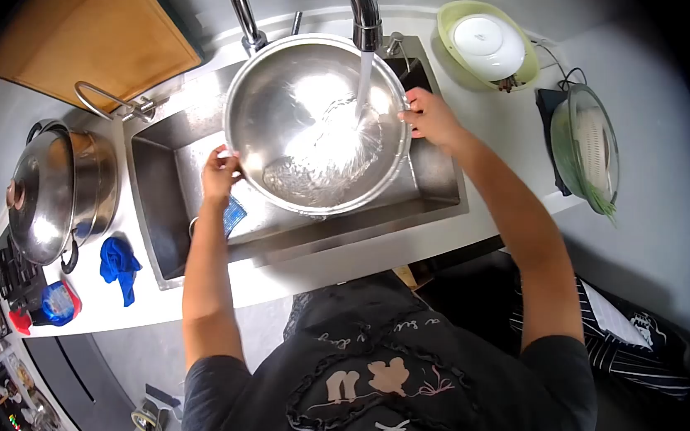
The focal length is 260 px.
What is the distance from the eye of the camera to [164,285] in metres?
0.451

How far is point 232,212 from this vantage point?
64.2 cm

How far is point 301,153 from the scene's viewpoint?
1.648ft

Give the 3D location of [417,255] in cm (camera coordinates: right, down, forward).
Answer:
(15.7, 8.3, 52.9)

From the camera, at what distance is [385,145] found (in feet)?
1.497

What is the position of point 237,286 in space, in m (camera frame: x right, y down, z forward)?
(-0.236, 0.153, 0.509)

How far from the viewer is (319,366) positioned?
23.2 centimetres

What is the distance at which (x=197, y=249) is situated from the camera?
1.078 ft

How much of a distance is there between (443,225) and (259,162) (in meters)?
0.407

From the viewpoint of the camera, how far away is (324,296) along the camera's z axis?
0.466 m

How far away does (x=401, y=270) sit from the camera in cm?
112.8

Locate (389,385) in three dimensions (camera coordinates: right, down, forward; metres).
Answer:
(0.049, 0.173, 0.217)

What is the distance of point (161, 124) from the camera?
0.536m

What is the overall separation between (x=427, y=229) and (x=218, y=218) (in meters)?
0.415

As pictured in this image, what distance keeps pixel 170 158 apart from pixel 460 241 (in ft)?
2.633

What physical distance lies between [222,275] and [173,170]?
1.537 ft
